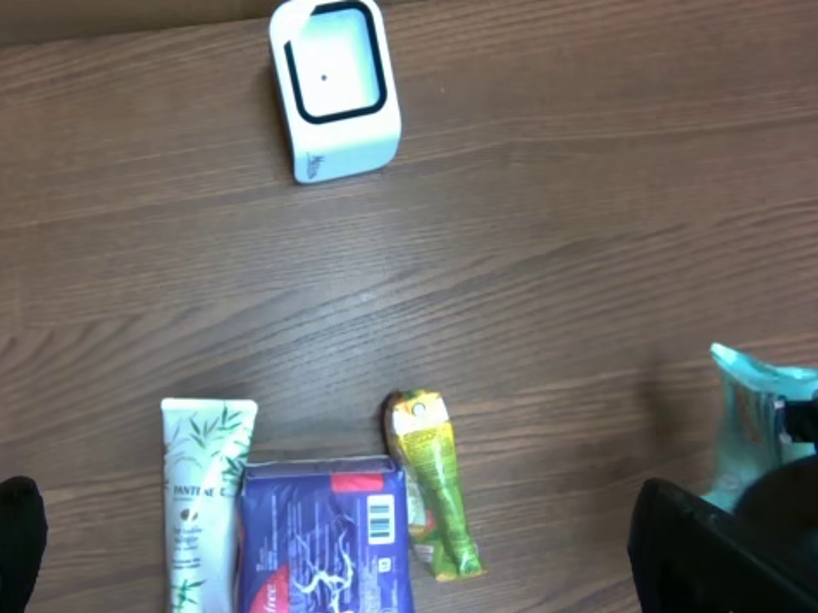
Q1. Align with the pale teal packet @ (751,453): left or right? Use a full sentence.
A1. Compared with the jaws, the pale teal packet @ (751,453) is off to the right.

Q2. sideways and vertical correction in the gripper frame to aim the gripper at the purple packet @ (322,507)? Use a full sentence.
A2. To line the gripper up with the purple packet @ (322,507) in its own frame, it should move 0.3cm to the left and 22.4cm down.

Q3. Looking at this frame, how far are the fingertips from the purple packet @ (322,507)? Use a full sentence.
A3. Distance from the claw tips to the purple packet @ (322,507) is estimated at 31.4cm.

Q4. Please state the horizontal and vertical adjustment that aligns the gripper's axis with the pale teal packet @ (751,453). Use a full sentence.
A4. The alignment correction needed for the pale teal packet @ (751,453) in the tool frame is 26.3cm to the right and 15.8cm down.

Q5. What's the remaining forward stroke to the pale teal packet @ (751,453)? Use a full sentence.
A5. The approach depth from the fingertips to the pale teal packet @ (751,453) is about 19.8cm.

